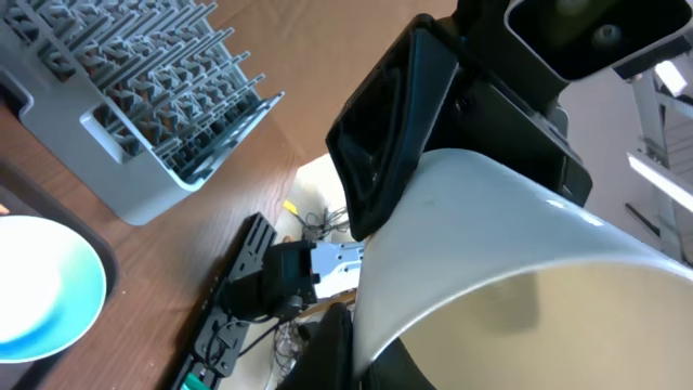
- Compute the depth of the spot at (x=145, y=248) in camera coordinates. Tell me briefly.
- It's about 44.6 cm away.
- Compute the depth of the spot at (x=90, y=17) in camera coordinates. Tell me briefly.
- It's about 45.9 cm away.
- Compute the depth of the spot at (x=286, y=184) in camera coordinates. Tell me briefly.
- It's about 86.1 cm away.
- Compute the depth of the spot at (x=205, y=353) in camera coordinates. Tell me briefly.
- It's about 43.7 cm away.
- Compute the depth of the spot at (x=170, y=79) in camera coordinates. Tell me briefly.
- It's about 58.2 cm away.
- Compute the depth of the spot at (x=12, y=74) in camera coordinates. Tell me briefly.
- It's about 35.1 cm away.
